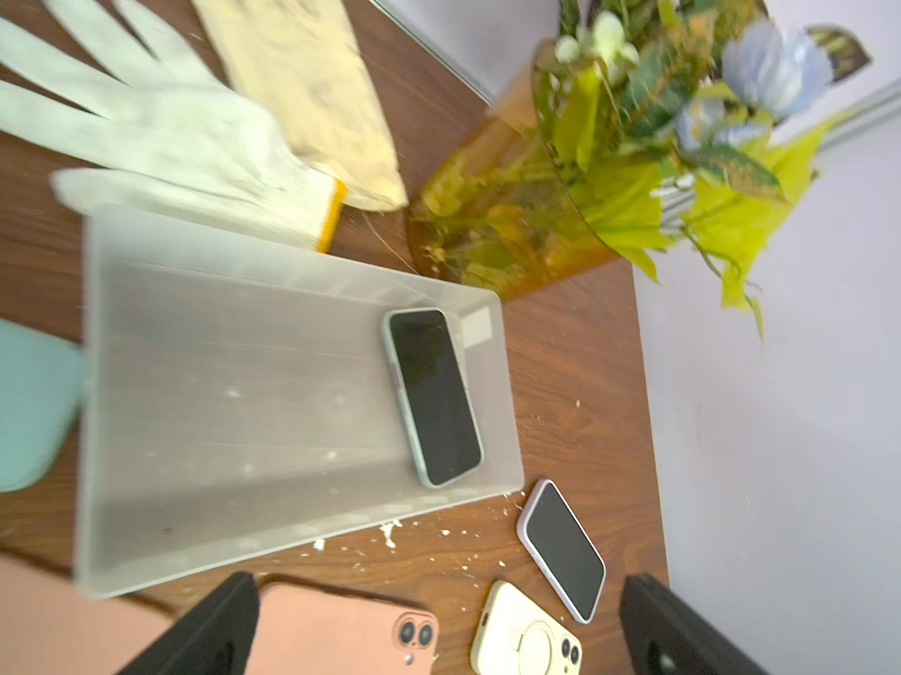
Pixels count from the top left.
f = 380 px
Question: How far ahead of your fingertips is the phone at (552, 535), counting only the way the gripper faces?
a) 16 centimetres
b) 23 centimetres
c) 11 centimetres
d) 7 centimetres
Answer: b) 23 centimetres

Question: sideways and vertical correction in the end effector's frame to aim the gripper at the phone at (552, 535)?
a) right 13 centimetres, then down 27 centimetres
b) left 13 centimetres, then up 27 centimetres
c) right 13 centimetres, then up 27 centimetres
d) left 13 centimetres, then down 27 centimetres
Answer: a) right 13 centimetres, then down 27 centimetres

